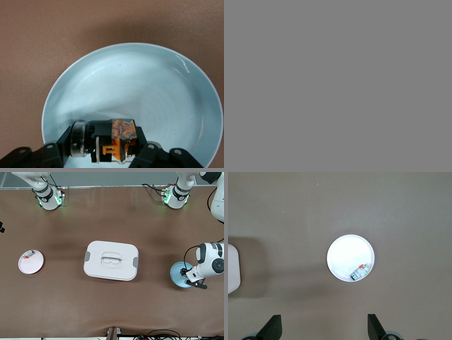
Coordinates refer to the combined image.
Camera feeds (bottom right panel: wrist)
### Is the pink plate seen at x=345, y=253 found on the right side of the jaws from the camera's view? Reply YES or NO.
YES

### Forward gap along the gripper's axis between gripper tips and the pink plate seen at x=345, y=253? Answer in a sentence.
The forward offset of the pink plate seen at x=345, y=253 from the gripper's fingertips along the gripper's axis is 42.3 centimeters.

